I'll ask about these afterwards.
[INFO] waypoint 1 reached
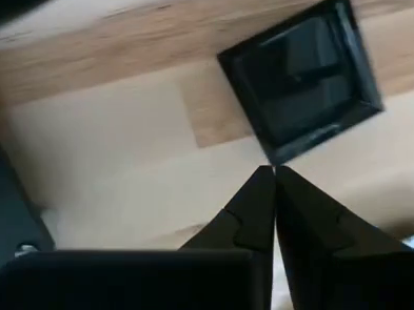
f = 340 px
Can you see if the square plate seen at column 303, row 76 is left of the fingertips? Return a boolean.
false
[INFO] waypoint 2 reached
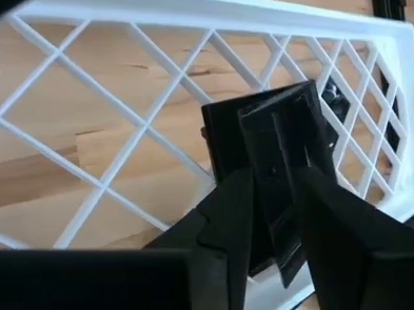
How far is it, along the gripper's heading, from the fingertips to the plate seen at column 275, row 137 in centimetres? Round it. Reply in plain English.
3 centimeters forward.
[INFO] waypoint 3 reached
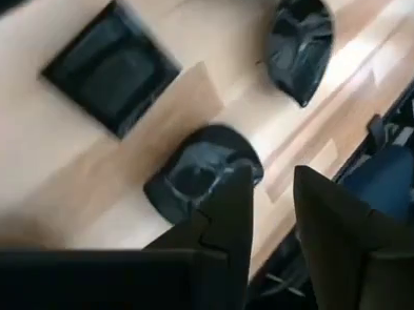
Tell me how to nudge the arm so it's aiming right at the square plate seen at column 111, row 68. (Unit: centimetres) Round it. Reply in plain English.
It needs 9 centimeters left and 2 centimeters up.
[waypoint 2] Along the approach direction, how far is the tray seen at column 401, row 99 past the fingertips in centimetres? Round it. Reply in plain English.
15 centimeters.
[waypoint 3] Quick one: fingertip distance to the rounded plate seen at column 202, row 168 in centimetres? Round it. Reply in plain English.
Close to 15 centimeters.
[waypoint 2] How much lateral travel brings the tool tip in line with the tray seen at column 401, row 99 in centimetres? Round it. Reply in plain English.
It's 11 centimeters right.
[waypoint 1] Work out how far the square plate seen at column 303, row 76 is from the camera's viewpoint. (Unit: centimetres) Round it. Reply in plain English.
16 centimeters, roughly.
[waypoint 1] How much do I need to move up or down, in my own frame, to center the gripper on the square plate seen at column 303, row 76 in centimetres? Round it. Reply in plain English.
Offset is 2 centimeters up.
